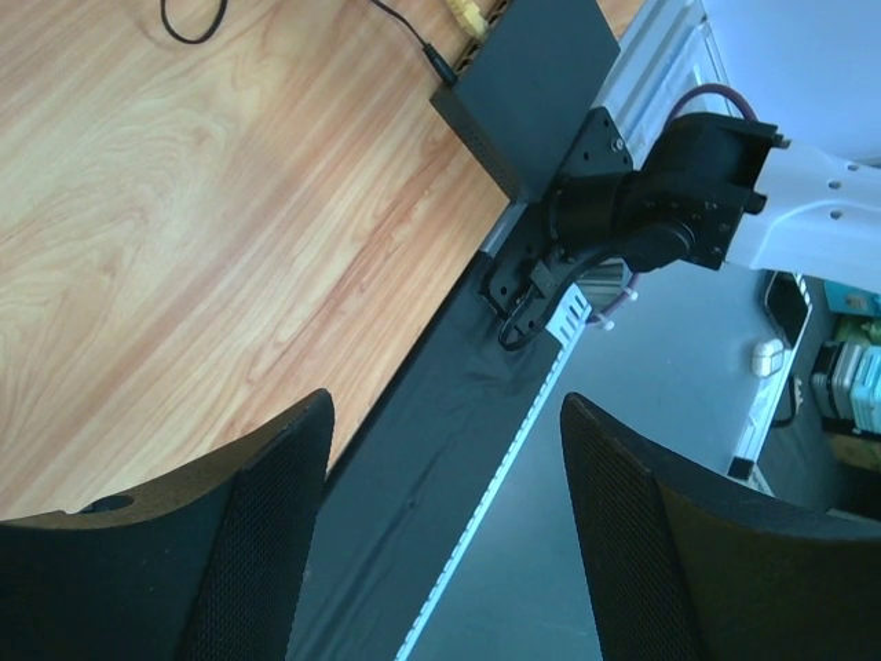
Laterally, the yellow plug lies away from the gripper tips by 2 centimeters right.
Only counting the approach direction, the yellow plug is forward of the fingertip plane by 29 centimeters.
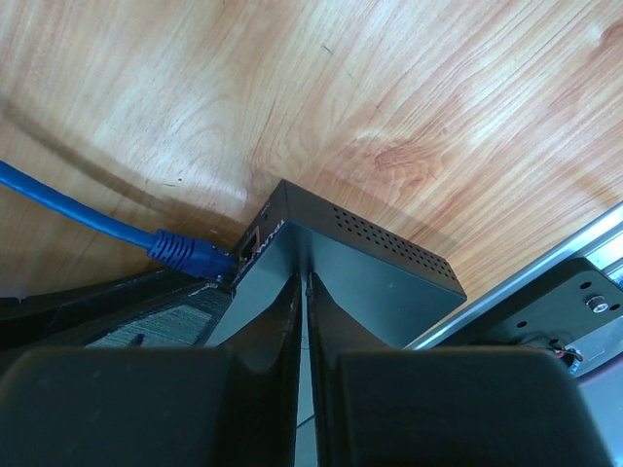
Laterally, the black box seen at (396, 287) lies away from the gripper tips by 4 centimeters right.
